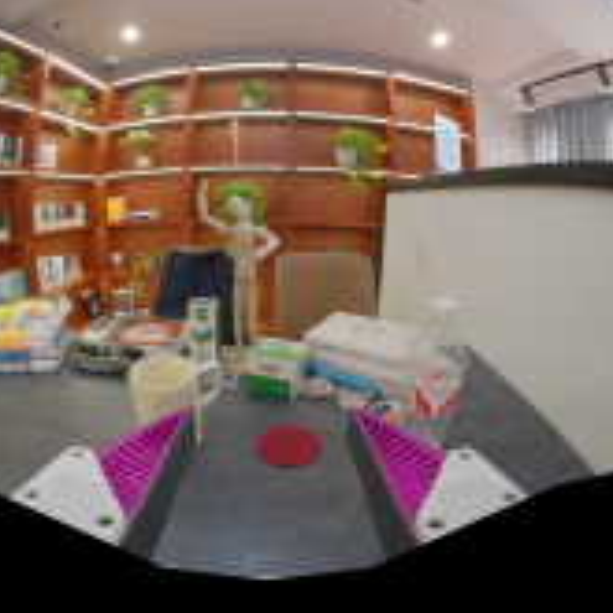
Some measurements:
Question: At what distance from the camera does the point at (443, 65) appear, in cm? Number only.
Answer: 189.3

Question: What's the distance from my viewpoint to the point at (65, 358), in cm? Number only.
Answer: 55.1

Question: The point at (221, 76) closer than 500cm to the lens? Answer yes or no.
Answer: yes

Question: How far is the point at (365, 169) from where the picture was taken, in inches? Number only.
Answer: 86.8

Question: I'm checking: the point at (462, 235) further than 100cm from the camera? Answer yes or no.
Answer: no

